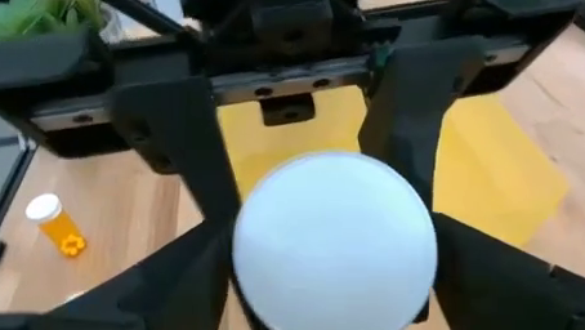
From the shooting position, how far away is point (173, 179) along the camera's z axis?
43.4cm

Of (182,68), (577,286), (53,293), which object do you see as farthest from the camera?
(53,293)

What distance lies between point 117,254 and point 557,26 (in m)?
0.366

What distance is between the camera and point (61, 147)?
153mm

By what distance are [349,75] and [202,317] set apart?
0.090 meters

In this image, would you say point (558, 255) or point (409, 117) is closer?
point (409, 117)

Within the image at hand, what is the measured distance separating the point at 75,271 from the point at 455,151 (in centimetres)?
37.4

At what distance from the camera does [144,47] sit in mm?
121

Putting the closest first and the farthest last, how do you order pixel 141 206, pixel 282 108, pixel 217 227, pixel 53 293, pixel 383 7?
pixel 217 227
pixel 282 108
pixel 53 293
pixel 141 206
pixel 383 7

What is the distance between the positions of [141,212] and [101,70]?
317 mm

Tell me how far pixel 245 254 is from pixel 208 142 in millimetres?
36

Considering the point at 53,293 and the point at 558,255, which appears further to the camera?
the point at 53,293

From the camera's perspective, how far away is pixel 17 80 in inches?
4.24

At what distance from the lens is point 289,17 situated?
0.117m

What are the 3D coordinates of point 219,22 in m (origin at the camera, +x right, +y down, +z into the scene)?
(-0.022, -0.043, 0.124)

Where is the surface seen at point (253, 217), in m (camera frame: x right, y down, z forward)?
(-0.009, 0.012, 0.098)

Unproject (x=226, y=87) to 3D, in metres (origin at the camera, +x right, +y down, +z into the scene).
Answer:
(-0.022, -0.025, 0.134)

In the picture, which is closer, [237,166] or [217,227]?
[217,227]

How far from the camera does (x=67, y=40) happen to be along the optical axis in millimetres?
112

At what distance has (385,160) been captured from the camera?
0.124 m

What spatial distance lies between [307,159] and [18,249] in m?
0.399

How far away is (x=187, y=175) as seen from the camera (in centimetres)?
11.7

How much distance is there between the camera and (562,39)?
548 millimetres
